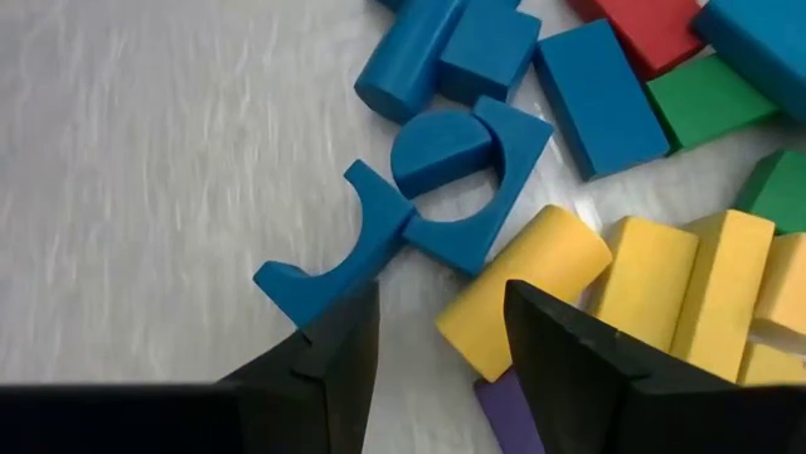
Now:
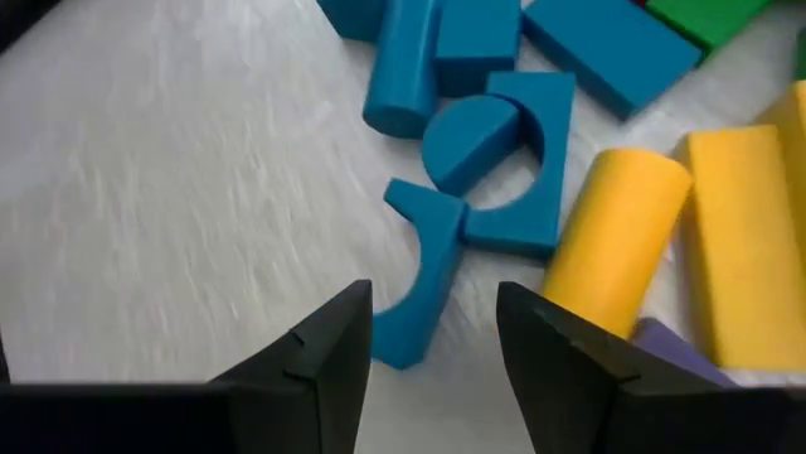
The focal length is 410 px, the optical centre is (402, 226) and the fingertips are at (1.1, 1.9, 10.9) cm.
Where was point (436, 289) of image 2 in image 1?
[364, 270]
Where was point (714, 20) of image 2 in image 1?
[694, 124]
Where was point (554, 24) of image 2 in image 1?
[561, 68]
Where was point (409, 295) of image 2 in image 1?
[340, 266]
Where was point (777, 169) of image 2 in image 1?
[682, 276]
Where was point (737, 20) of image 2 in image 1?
[714, 130]
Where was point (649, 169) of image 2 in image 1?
[578, 237]
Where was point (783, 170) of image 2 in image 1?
[686, 279]
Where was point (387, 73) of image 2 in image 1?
[391, 56]
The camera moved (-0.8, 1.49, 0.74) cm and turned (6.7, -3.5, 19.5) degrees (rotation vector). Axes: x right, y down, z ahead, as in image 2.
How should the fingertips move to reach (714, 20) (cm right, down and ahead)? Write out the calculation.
In image 1: (694, 124)
Lens distortion: small
Corrected for the turn = (694, 124) rotated by (-6.7, 3.5, -19.5) degrees = (677, 74)
Disparity in y = 74 - 20 = 54 px
Pixels from centre = 74 - 226 = -152 px
Depth = (focal length * move down - pixels from centre * move ahead) / disparity = (410 * 1.49 - (-152) * 0.74) / 54 = (610.9 - (-112.48)) / 54 = 723.38 / 54 = 13.4 cm
Right of the camera ≈ 10.4 cm
Down from the camera ≈ -6.8 cm
Offset = (right, down, depth) - fingertips = (10.4, -6.8, 13.4) - (1.1, 1.9, 10.9) = (9.3, -8.7, 2.5) cm
Would the fingertips close on that exact spot? no
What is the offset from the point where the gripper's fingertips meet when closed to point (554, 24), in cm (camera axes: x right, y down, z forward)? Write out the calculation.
In image 1: (561, 68)
Lens distortion: small
Corrected for the turn = (561, 68) rotated by (-6.7, 3.5, -19.5) degrees = (529, 71)
Disparity in y = 71 - 24 = 47 px
Pixels from centre = 71 - 226 = -155 px
Depth = (focal length * move down - pixels from centre * move ahead) / disparity = (410 * 1.49 - (-155) * 0.74) / 47 = (610.9 - (-114.7)) / 47 = 725.6 / 47 = 15.4 cm
Right of the camera = (x - centre x) * depth / focal length = (554 - 402) * 15.4 / 410 = 5.7 cm
Down from the camera = (y - centre y) * depth / focal length = (24 - 226) * 15.4 / 410 = -7.6 cm
Offset = (right, down, depth) - fingertips = (5.7, -7.6, 15.4) - (1.1, 1.9, 10.9) = (4.6, -9.5, 4.5) cm
Would the fingertips close on that exact spot? no
